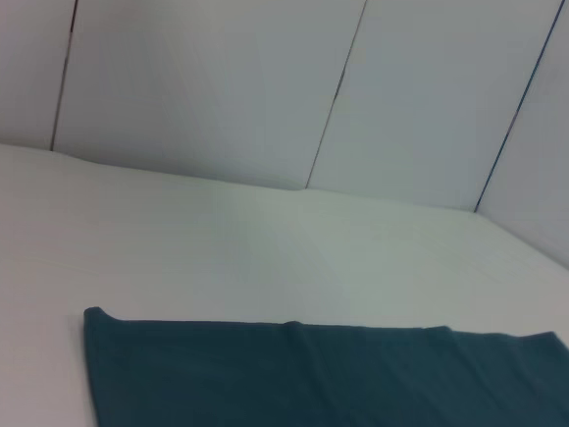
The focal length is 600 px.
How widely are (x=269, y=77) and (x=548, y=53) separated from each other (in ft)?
1.69

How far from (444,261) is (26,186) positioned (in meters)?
0.55

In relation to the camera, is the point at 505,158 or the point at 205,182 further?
the point at 505,158

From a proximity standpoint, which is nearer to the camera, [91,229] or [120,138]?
[91,229]

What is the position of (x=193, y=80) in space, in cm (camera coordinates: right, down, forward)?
(-12.4, -18.3, 81.8)

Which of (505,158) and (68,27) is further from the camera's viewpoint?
(505,158)

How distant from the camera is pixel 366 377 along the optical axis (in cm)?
51.1

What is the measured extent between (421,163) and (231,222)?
43.2cm

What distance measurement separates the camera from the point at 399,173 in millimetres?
1028

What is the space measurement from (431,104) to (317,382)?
0.64 metres

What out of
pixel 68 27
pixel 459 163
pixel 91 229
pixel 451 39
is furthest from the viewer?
pixel 459 163

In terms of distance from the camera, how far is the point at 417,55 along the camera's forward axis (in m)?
0.94

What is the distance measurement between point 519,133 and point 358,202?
0.34 meters

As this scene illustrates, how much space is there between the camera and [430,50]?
0.94 meters

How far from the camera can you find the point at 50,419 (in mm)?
373

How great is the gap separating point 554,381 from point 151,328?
0.40m

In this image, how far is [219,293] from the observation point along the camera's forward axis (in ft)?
1.88

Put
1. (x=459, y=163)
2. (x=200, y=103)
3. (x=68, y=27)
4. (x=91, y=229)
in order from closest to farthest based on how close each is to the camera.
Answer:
(x=91, y=229) → (x=68, y=27) → (x=200, y=103) → (x=459, y=163)

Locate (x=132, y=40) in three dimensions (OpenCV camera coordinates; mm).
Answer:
(-194, -222, 767)

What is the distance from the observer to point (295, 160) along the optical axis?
934 millimetres

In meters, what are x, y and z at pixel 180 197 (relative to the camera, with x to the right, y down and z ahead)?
(-0.136, -0.020, 0.775)

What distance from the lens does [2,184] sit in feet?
2.17

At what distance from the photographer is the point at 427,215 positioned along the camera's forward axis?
1035 mm
